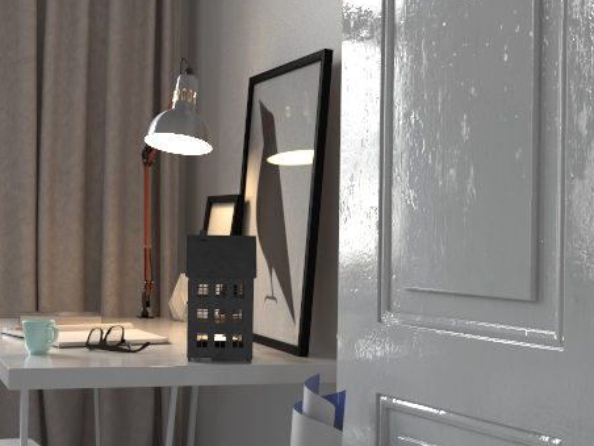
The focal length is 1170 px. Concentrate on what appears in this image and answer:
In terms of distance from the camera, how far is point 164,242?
3339mm

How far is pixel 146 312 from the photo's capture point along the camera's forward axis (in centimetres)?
321

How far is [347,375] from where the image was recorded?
1.94 metres

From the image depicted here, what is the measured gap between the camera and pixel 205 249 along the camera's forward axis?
7.30 feet

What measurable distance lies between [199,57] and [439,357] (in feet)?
6.26

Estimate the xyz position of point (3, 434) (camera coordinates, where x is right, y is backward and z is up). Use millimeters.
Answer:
(-818, -3202, -590)

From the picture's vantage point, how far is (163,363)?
7.04ft

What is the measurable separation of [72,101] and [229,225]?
0.79 meters

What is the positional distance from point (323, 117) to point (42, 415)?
1464 mm

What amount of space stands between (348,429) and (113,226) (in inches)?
59.2

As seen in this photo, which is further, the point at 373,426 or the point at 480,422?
the point at 373,426

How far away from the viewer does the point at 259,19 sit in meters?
2.90

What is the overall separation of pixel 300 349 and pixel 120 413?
1.11m

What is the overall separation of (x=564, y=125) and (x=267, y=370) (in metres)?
0.88

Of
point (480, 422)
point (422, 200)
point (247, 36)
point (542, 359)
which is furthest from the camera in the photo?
point (247, 36)

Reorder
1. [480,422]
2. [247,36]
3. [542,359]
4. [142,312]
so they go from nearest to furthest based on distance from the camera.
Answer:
1. [542,359]
2. [480,422]
3. [247,36]
4. [142,312]

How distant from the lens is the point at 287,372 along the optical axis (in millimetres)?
2193

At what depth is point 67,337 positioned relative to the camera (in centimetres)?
245

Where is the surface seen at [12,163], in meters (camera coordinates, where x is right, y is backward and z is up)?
(-0.80, -3.24, 0.17)

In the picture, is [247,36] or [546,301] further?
[247,36]

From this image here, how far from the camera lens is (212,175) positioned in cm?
327

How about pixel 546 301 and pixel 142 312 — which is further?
pixel 142 312

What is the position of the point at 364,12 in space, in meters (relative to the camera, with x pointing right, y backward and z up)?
(0.11, -1.91, 0.34)
